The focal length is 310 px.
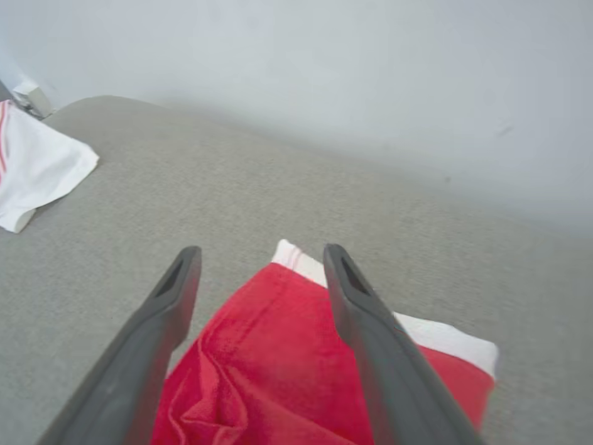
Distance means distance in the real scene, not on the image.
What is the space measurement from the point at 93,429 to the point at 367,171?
307 millimetres

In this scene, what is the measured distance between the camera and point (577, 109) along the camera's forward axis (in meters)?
0.31

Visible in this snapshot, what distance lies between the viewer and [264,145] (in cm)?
35.9

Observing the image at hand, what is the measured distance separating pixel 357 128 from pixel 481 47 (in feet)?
0.54

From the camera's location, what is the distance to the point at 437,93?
360 mm

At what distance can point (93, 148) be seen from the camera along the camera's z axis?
14.42 inches

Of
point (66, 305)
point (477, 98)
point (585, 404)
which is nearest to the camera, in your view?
point (585, 404)

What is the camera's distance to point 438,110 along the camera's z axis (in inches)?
14.60

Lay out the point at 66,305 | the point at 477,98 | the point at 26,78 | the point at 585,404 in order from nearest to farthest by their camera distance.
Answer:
the point at 585,404 → the point at 66,305 → the point at 477,98 → the point at 26,78

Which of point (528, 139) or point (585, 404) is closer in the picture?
point (585, 404)

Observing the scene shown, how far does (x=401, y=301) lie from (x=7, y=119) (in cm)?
44.8

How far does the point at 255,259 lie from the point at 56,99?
0.99 metres

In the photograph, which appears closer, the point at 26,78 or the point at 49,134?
the point at 49,134

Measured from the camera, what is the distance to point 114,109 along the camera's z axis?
1.425ft

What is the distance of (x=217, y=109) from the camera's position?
55.2 centimetres

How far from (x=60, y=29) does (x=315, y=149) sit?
1.978 ft

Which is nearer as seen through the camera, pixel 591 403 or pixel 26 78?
pixel 591 403

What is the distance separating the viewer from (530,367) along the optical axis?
0.19 metres

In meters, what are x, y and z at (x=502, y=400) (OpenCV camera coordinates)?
(0.126, 0.108, 0.183)

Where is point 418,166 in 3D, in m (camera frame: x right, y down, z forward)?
(0.165, -0.076, 0.435)

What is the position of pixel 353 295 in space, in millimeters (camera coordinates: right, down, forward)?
(16, 20, 84)

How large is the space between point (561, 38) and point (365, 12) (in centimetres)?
17.9

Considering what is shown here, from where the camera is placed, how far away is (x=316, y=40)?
1.256 feet
